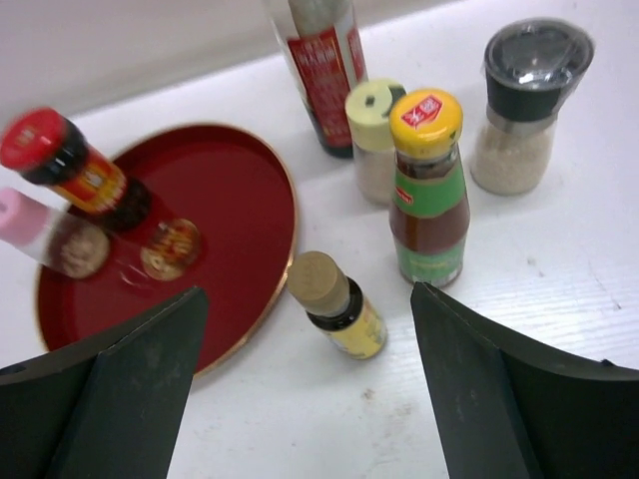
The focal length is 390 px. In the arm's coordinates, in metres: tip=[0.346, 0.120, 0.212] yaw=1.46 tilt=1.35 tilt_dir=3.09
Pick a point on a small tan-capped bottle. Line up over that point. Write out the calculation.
Small tan-capped bottle: pixel (334, 304)
Spot straight below the gripper: (381, 373)
Offset right in the picture ≈ -0.004 m
Offset up in the picture ≈ 0.016 m
Picture right, in the arm's axes = (cos(yaw), sin(yaw)) = (cos(1.46), sin(1.46)) = (0.111, 0.994)
Picture up, in the arm's axes = (-sin(yaw), cos(yaw)) = (-0.994, 0.111)
Move = offset right · picture right + offset up · picture up = -0.004 · (0.111, 0.994) + 0.016 · (-0.994, 0.111) = (-0.016, -0.002) m
Goal = tip + move = (0.346, 0.120) + (-0.016, -0.002) = (0.330, 0.118) m
Length of the move = √((-0.016)² + (-0.002)²) = 0.016 m
Lined up already (within 0.02 m)? 0.016 < 0.02, so yes
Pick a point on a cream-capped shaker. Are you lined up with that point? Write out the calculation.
Cream-capped shaker: pixel (371, 135)
Spot straight below the gripper: (381, 373)
Offset right in the picture ≈ 0.020 m, after correcting for the viewing angle (in raw pixels, the point is left of the landing spot)
Offset up in the picture ≈ 0.158 m
Picture right, in the arm's axes = (cos(yaw), sin(yaw)) = (cos(1.46), sin(1.46)) = (0.111, 0.994)
Picture up, in the arm's axes = (-sin(yaw), cos(yaw)) = (-0.994, 0.111)
Move = offset right · picture right + offset up · picture up = 0.020 · (0.111, 0.994) + 0.158 · (-0.994, 0.111) = (-0.155, 0.037) m
Goal = tip + move = (0.346, 0.120) + (-0.155, 0.037) = (0.191, 0.157) m
Length of the move = √((-0.155)² + 0.037²) = 0.159 m
Lined up (within 0.02 m)? 0.159 ≥ 0.02, so no
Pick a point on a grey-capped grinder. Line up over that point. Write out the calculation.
Grey-capped grinder: pixel (525, 110)
Spot straight below the gripper: (381, 373)
Offset right in the picture ≈ 0.125 m
Offset up in the picture ≈ 0.147 m
Picture right, in the arm's axes = (cos(yaw), sin(yaw)) = (cos(1.46), sin(1.46)) = (0.111, 0.994)
Picture up, in the arm's axes = (-sin(yaw), cos(yaw)) = (-0.994, 0.111)
Move = offset right · picture right + offset up · picture up = 0.125 · (0.111, 0.994) + 0.147 · (-0.994, 0.111) = (-0.132, 0.141) m
Goal = tip + move = (0.346, 0.120) + (-0.132, 0.141) = (0.214, 0.261) m
Length of the move = √((-0.132)² + 0.141²) = 0.193 m
Lined up already (within 0.02 m)? 0.193 ≥ 0.02, so no
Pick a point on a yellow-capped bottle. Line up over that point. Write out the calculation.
Yellow-capped bottle: pixel (429, 190)
Spot straight below the gripper: (381, 373)
Offset right in the picture ≈ 0.052 m
Offset up in the picture ≈ 0.067 m
Picture right, in the arm's axes = (cos(yaw), sin(yaw)) = (cos(1.46), sin(1.46)) = (0.111, 0.994)
Picture up, in the arm's axes = (-sin(yaw), cos(yaw)) = (-0.994, 0.111)
Move = offset right · picture right + offset up · picture up = 0.052 · (0.111, 0.994) + 0.067 · (-0.994, 0.111) = (-0.061, 0.059) m
Goal = tip + move = (0.346, 0.120) + (-0.061, 0.059) = (0.285, 0.179) m
Length of the move = √((-0.061)² + 0.059²) = 0.085 m
Lined up already (within 0.02 m)? 0.085 ≥ 0.02, so no
